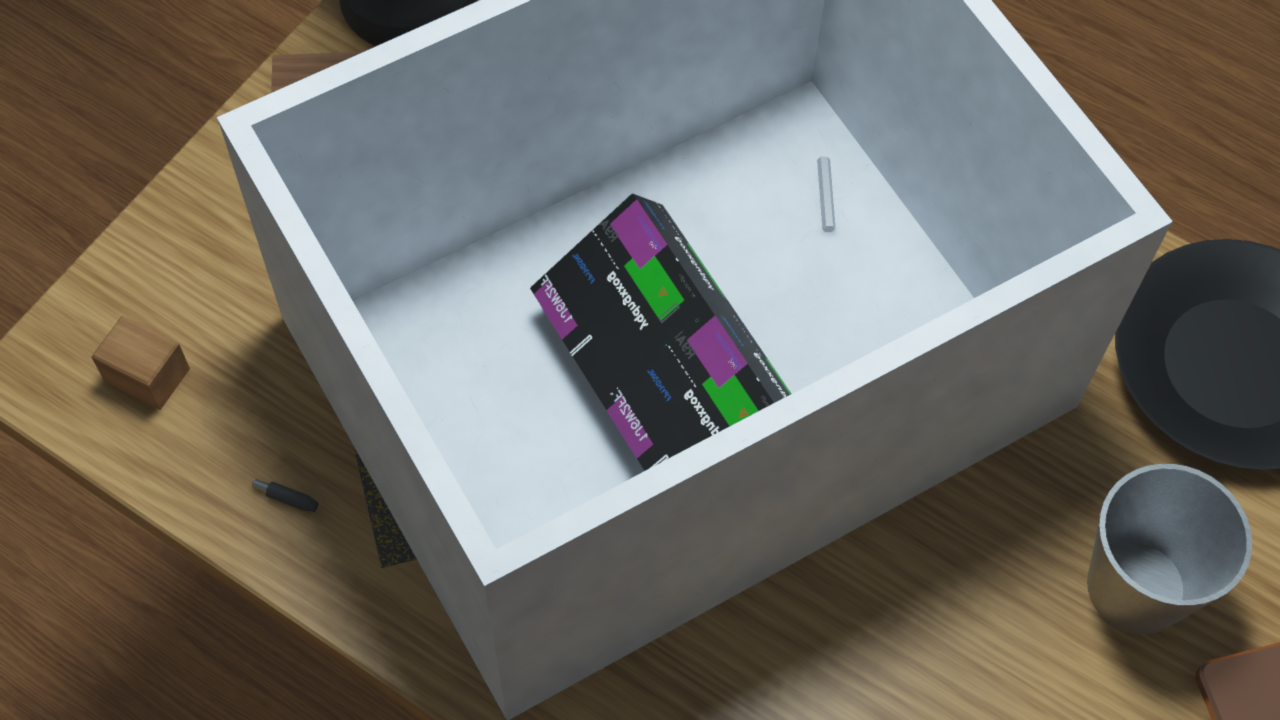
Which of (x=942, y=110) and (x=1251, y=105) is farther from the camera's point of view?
(x=1251, y=105)

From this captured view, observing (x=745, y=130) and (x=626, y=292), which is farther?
(x=745, y=130)

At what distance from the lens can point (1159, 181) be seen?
2054mm

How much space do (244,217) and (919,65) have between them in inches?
17.41

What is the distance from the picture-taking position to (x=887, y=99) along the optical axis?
46.16 inches

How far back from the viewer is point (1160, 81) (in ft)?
6.939

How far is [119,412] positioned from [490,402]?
227 millimetres

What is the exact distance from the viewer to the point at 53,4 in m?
2.141

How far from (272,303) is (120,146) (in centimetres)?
95.2

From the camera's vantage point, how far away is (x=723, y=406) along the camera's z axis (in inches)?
42.50

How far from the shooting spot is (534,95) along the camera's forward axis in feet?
3.617

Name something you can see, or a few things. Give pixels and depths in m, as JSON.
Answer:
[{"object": "box", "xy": [655, 333], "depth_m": 1.107}, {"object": "plug", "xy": [286, 495], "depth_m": 1.116}]

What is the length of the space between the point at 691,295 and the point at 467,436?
0.165 metres

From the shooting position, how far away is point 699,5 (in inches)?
43.98

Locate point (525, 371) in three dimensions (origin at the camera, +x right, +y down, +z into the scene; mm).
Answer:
(-71, 7, 1163)

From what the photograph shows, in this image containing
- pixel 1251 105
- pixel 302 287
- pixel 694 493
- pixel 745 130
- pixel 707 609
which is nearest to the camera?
pixel 694 493

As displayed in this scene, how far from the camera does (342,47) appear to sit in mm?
1278

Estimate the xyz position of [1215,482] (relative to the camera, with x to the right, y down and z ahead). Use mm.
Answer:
(321, 68, 1046)
